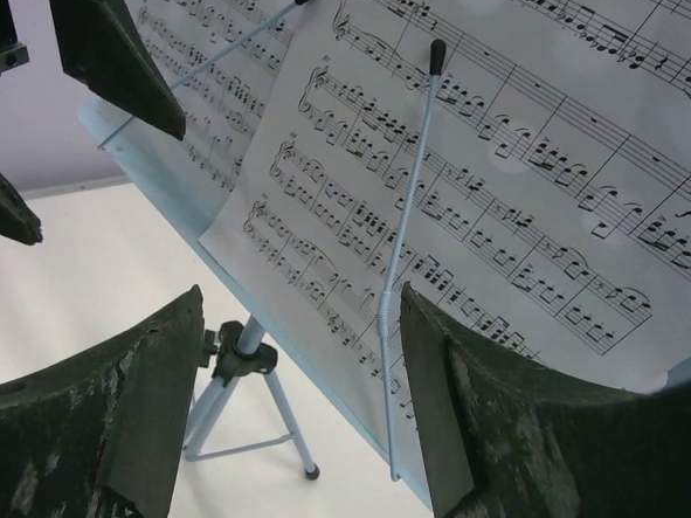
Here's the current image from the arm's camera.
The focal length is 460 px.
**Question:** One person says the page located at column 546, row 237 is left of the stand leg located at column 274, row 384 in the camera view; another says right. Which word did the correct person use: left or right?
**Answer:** right

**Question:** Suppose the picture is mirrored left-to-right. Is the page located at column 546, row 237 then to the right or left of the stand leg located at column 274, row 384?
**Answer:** left

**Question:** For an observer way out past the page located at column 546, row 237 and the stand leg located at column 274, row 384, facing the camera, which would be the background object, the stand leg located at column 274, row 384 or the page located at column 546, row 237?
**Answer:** the page

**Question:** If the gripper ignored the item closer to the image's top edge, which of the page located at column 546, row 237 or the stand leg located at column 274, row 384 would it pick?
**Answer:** the stand leg

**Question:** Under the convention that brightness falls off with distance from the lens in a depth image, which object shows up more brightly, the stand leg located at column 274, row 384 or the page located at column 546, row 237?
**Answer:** the page

